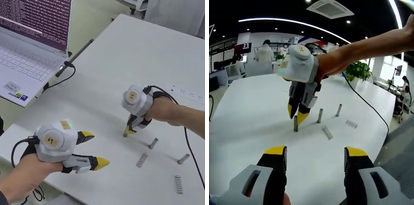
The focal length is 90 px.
The image puts point (341, 129) at a depth of 0.318 metres.
With point (266, 136) set to zero depth, point (372, 123) sits at 0.126 metres.
Seen from the camera, the spring seen at (296, 124) lies at a depth of 0.271 metres.
Comparing point (298, 135) with point (344, 40), the object at greater depth is point (344, 40).
Between point (283, 170) and point (373, 148), the one that comes first in depth is point (283, 170).
